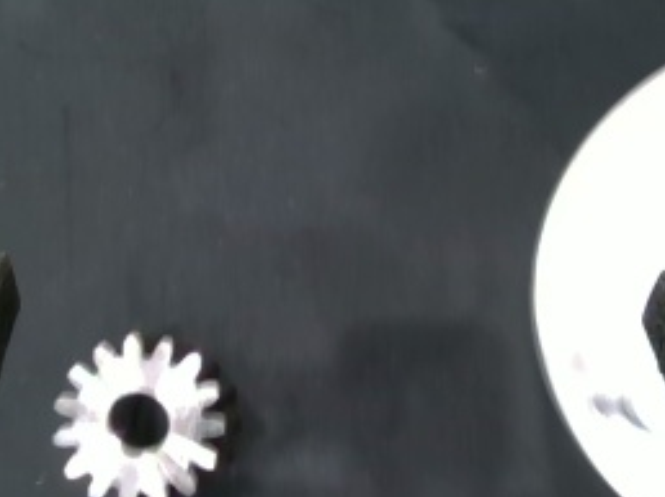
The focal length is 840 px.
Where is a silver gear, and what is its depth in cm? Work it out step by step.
Pixel: (135, 469)
Edges: (139, 336), (139, 493)
Apparent size = 493 - 336 = 157 px
Real size ≈ 3.8 cm
Depth = focal length * real size / apparent size = 840 * 3.8 / 157 = 20.3 cm
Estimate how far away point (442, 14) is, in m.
0.22
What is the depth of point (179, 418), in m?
0.20
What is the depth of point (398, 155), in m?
0.22
